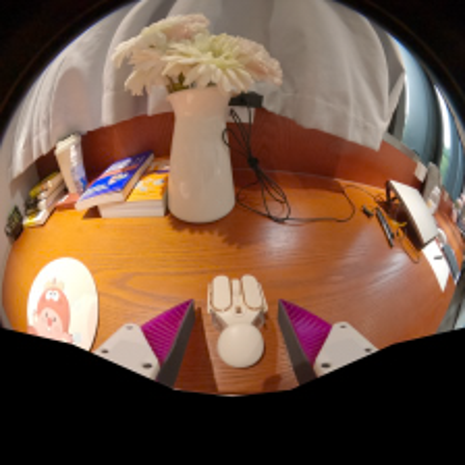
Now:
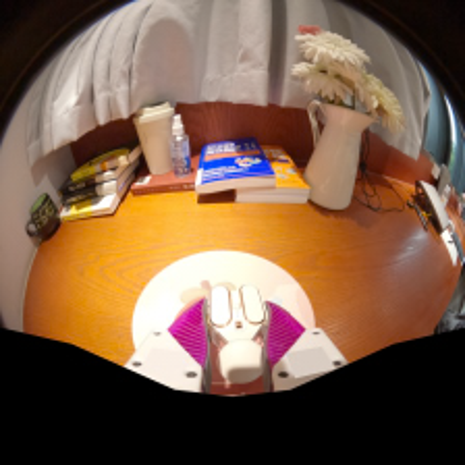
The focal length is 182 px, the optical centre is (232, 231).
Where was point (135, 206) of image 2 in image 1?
[54, 219]
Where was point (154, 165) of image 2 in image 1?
[69, 186]
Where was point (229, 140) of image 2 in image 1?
[129, 156]
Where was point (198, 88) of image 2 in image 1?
[97, 115]
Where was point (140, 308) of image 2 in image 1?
[32, 288]
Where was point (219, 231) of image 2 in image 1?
[78, 242]
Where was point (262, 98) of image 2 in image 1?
[109, 118]
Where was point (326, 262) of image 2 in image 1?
[137, 284]
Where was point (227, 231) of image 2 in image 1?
[82, 243]
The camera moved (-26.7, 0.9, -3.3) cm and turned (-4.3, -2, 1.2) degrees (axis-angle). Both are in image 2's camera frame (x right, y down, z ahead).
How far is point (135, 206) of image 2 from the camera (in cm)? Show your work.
Match in image 1: (54, 219)
Lens distortion: too large to triangulate
Depth by eye ≈ 34.3 cm
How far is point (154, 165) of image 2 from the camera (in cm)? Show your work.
Match in image 1: (69, 186)
Lens distortion: too large to triangulate
Depth by eye ≈ 36.4 cm
